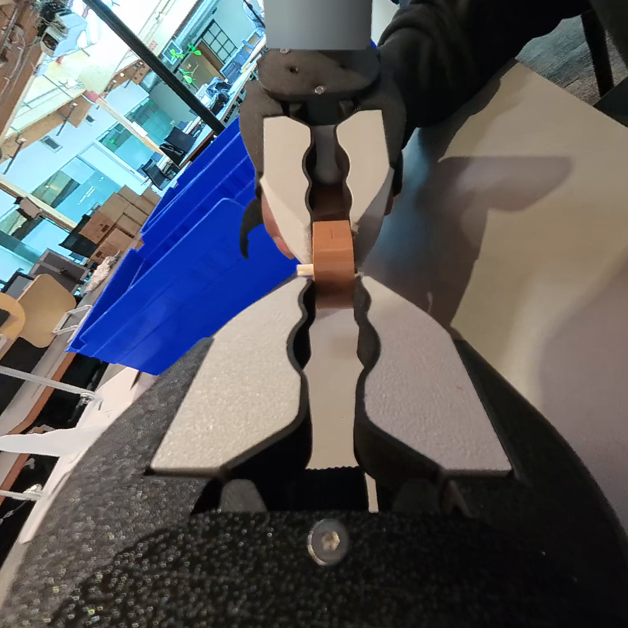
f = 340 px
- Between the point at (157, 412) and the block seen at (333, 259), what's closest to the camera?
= point at (157, 412)
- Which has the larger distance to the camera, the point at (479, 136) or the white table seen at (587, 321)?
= point at (479, 136)
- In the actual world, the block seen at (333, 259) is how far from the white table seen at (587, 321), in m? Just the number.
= 0.116
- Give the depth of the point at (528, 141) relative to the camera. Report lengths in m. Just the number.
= 0.226
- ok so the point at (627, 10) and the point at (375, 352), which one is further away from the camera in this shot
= point at (627, 10)
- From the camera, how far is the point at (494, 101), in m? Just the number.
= 0.278
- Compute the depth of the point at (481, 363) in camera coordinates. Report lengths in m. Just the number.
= 0.084
